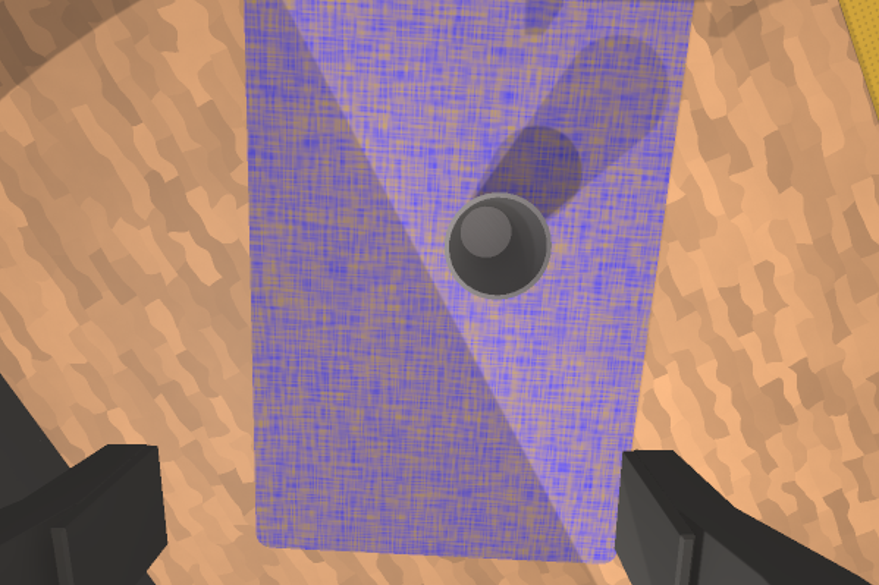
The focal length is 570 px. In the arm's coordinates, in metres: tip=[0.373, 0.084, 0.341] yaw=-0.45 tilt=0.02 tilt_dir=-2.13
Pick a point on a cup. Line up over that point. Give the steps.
Cup: at (498, 245)
Going straight down, the gripper lands at: (431, 257)
Offset right in the image ≈ 0.054 m
Offset up in the image ≈ 0.012 m
Image right, in the arm's axes = (cos(yaw), sin(yaw)) = (cos(-0.45), sin(-0.45)) = (0.900, -0.435)
Image up, in the arm's axes = (-sin(yaw), cos(yaw)) = (0.435, 0.900)
Move = offset right × image right + offset up × image up = 0.054 × (0.900, -0.435) + 0.012 × (0.435, 0.900) = (0.054, -0.013) m
Goal = tip + move = (0.373, 0.084) + (0.054, -0.013) = (0.427, 0.071) m
Length of the move = √(0.054² + (-0.013)²) = 0.056 m
Already lined up (within 0.02 m)? 0.056 ≥ 0.02, so no
